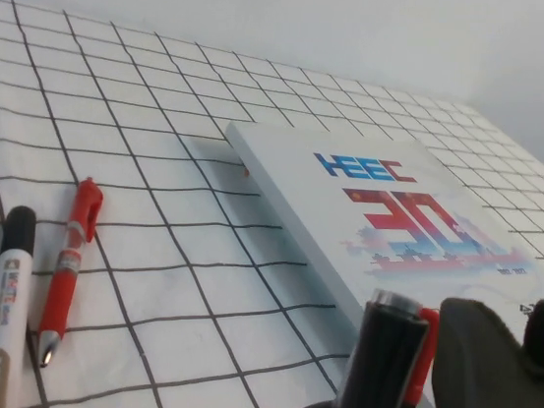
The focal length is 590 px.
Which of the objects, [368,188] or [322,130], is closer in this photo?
[368,188]

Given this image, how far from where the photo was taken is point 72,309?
0.956 feet

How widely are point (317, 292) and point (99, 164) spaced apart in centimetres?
16.8

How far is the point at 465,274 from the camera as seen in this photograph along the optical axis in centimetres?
40.8

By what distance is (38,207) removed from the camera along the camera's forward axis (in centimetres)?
34.3

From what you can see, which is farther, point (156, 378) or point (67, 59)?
point (67, 59)

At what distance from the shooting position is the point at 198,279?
34.5 centimetres

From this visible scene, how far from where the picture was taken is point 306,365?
0.320m

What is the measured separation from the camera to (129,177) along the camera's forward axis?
40.5cm

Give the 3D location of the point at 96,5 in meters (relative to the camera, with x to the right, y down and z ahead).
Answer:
(-0.175, -0.199, 0.608)

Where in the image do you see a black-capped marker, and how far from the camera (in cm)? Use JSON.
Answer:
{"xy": [381, 365], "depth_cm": 14.3}

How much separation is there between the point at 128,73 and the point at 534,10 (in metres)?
0.607

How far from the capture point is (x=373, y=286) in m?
0.354

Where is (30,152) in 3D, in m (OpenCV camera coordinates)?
(-0.153, -0.032, 0.383)

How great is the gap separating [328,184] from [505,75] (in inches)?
23.29

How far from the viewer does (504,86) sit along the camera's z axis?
927mm

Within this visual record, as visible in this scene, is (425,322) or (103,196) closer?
(425,322)

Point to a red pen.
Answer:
(423, 365)
